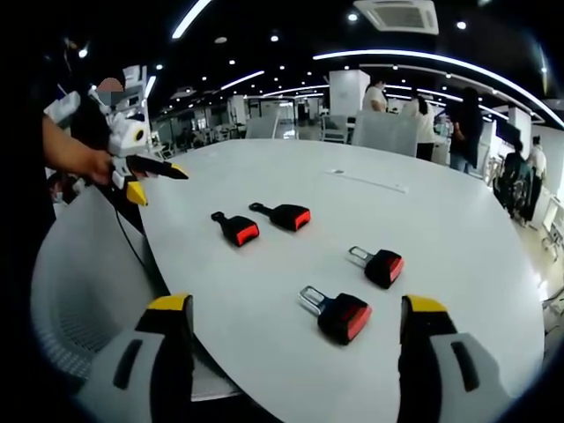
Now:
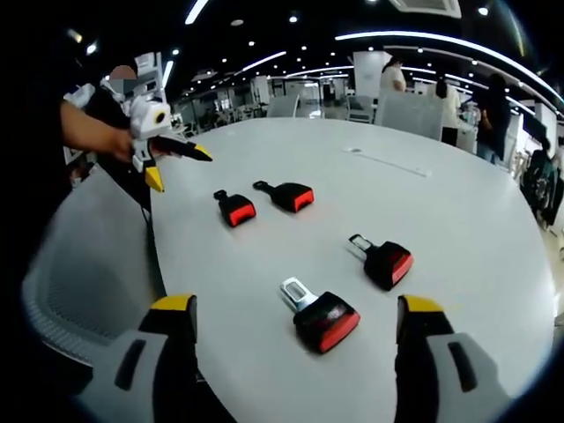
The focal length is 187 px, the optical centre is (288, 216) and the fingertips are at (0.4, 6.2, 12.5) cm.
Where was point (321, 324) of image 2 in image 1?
[344, 318]
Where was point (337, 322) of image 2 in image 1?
[356, 314]
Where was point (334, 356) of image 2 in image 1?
[356, 346]
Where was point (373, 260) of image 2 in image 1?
[371, 266]
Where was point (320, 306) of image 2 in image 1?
[339, 305]
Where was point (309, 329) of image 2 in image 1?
[334, 323]
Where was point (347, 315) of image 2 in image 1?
[363, 309]
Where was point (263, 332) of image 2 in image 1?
[290, 335]
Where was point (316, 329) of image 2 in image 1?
[341, 322]
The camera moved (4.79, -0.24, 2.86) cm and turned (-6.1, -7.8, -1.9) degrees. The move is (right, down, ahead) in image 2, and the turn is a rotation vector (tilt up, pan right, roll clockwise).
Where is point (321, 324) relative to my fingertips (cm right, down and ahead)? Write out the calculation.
Match in image 1: (344, 318)
Lens distortion: too large to triangulate
Depth ~ 13.8 cm
Right of the camera ~ 2.8 cm
Down from the camera ~ 9.2 cm
Offset = (right, down, depth) - fingertips = (2.8, 9.2, 13.8) - (0.4, 6.2, 12.5) = (2.4, 3.0, 1.3) cm
If I closed now, would that point be between the fingertips? no
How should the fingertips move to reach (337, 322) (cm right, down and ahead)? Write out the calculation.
Match in image 1: (356, 314)
Lens distortion: too large to triangulate
Depth ~ 13.8 cm
Right of the camera ~ 4.3 cm
Down from the camera ~ 9.1 cm
Offset = (right, down, depth) - fingertips = (4.3, 9.1, 13.8) - (0.4, 6.2, 12.5) = (3.9, 2.9, 1.3) cm
If I closed now, would that point be between the fingertips? no
